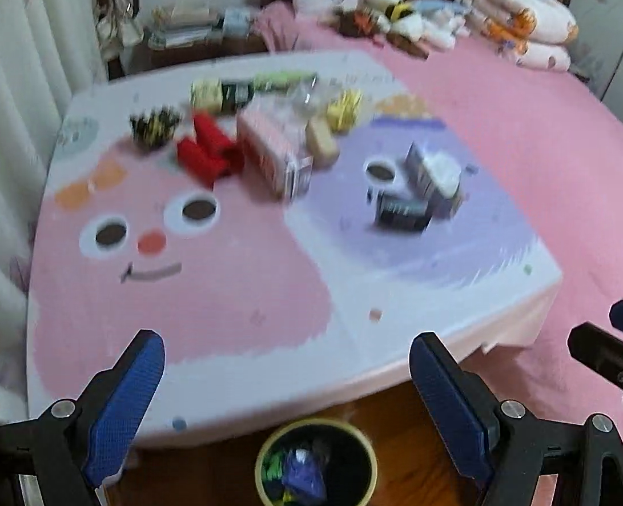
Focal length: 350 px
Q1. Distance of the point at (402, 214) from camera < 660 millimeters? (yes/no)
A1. yes

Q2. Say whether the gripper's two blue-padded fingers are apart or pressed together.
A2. Apart, with the gripper open

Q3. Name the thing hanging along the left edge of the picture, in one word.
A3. Curtain

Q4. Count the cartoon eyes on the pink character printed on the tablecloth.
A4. There are two eyes on the pink character.

